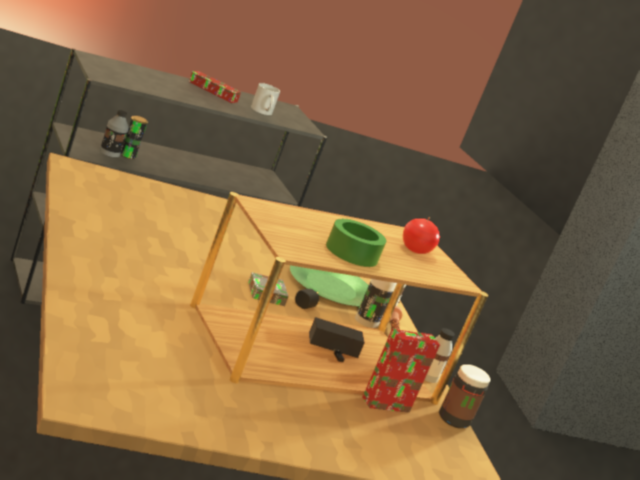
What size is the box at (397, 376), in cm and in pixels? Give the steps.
Real size ≈ 16.8 cm
Endpoints: (384, 409), (417, 332)
Size in the image = √((417 - 384)² + (409 - 332)²) = 84 px
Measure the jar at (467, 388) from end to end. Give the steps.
Real size ≈ 12.5 cm
Endpoints: (450, 425), (477, 368)
Size in the image = √((477 - 450)² + (425 - 368)²) = 63 px
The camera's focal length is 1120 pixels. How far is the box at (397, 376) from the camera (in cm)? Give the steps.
Depth = focal length · real size / size in the image = 1120 · 16.8 / 84 = 224.0 cm
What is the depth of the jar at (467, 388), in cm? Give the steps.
Depth = focal length · real size / size in the image = 1120 · 12.5 / 63 = 222.2 cm
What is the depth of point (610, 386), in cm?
415.3
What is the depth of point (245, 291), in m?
2.473
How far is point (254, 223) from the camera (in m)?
2.125
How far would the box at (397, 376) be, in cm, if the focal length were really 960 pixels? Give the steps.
Depth = focal length · real size / size in the image = 960 · 16.8 / 84 = 192.0 cm
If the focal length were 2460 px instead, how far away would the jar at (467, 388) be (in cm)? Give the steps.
Depth = focal length · real size / size in the image = 2460 · 12.5 / 63 = 488.1 cm
